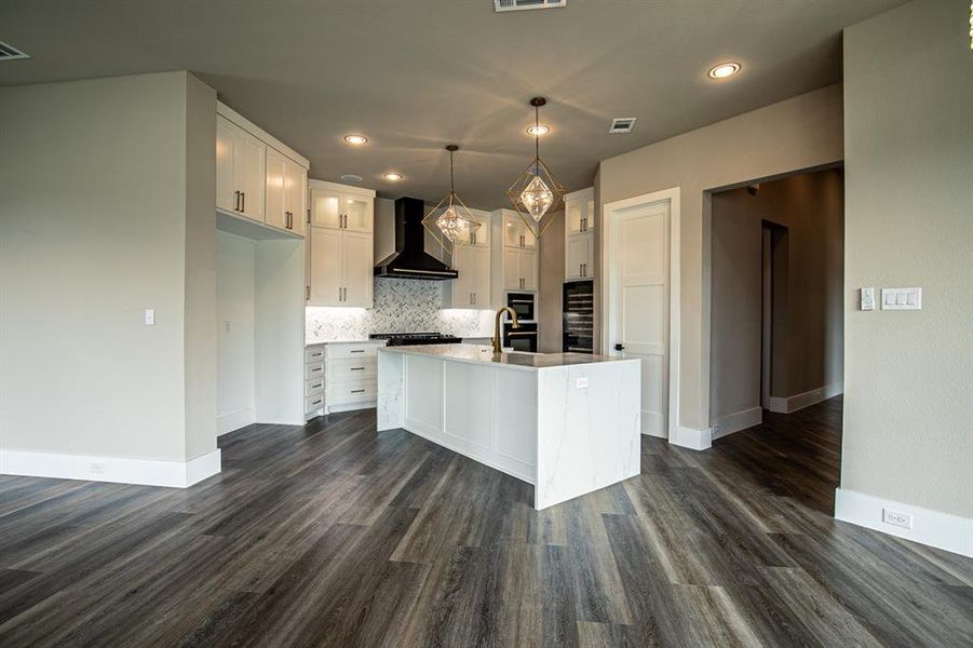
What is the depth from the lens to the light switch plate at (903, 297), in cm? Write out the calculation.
Edges: (880, 299), (922, 298)
Actual size across the line of sight: about 22.1 cm
Size in the image = sqrt((922 - 880)^2 + (299 - 298)^2) = 42 px
Focal length: about 430 px
Depth = focal length * actual size / size in the image = 430 * 22.1 / 42 = 226.3 cm
